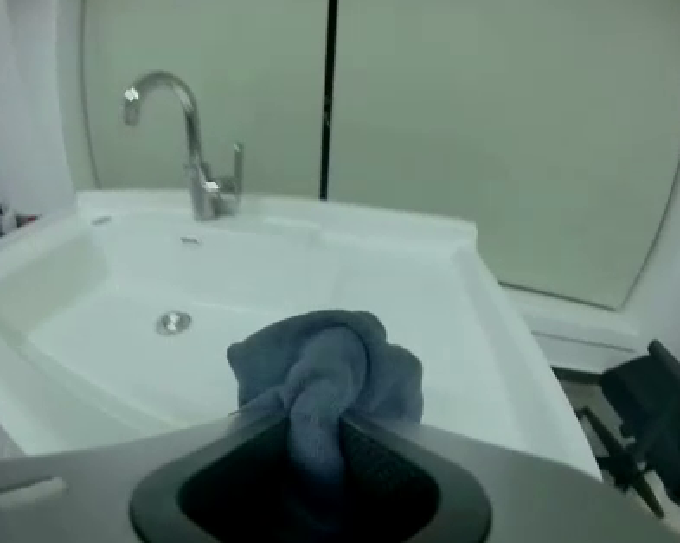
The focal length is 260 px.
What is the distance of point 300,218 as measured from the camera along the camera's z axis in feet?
1.49

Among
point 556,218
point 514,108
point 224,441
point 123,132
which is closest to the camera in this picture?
point 224,441

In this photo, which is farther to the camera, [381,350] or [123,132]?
[123,132]

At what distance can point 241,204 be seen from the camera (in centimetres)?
46.4

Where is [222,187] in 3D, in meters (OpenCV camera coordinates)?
(-0.214, -0.157, 0.439)

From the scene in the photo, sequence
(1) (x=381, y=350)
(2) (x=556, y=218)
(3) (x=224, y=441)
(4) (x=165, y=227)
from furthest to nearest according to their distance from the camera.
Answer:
(2) (x=556, y=218), (4) (x=165, y=227), (1) (x=381, y=350), (3) (x=224, y=441)

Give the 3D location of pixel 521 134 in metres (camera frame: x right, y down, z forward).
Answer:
(0.716, -0.541, 0.858)

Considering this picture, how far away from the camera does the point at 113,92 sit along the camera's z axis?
1.04m

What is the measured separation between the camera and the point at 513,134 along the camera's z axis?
2.845 feet

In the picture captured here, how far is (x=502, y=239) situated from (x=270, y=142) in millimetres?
1107

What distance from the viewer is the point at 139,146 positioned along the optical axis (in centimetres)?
117.7

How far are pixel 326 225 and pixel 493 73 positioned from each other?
37.79 inches

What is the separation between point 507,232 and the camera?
1.04 meters

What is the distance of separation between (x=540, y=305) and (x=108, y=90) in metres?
2.67

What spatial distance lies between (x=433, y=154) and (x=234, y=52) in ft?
3.16

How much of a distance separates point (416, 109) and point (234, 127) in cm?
79.2

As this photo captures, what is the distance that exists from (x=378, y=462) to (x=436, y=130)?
111.6 cm

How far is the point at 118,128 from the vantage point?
1143mm

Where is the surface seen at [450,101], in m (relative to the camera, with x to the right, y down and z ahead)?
(0.428, -0.648, 0.868)

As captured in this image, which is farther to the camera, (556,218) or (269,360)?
(556,218)

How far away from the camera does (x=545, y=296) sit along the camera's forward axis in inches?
44.55

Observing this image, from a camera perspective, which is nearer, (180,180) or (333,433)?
(333,433)

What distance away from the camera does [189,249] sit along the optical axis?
0.42 meters
